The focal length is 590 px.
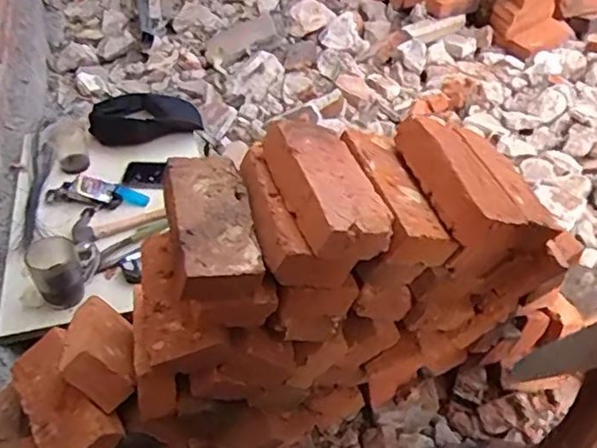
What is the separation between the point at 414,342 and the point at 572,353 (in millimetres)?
184

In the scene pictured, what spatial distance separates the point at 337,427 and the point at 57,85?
109.8 cm

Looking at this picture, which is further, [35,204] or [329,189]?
[35,204]

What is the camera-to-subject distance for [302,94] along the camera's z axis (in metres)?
1.477

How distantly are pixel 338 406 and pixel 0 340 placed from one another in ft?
1.673

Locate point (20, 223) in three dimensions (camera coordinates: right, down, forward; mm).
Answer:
(-474, -1, 983)

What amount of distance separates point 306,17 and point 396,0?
277mm

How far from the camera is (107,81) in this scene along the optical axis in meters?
1.516

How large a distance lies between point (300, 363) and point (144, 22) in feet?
4.112

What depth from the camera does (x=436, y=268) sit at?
24.37 inches

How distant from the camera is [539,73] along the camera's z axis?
1.511m

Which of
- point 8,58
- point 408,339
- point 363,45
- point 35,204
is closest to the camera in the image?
point 408,339

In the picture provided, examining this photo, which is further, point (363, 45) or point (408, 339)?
point (363, 45)

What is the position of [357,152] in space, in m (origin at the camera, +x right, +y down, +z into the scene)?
(0.062, -0.075, 0.615)

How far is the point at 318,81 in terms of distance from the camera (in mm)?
1528

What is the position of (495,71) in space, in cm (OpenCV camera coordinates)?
(51.5, -39.8, 154.9)

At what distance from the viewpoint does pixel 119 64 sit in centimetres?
156.2

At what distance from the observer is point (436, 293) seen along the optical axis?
638mm

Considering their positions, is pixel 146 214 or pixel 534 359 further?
pixel 146 214

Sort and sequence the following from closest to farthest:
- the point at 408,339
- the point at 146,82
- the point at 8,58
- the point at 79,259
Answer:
the point at 408,339 → the point at 79,259 → the point at 8,58 → the point at 146,82

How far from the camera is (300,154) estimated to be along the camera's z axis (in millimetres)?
567

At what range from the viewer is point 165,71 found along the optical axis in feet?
5.074

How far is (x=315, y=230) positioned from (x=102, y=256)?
537 mm
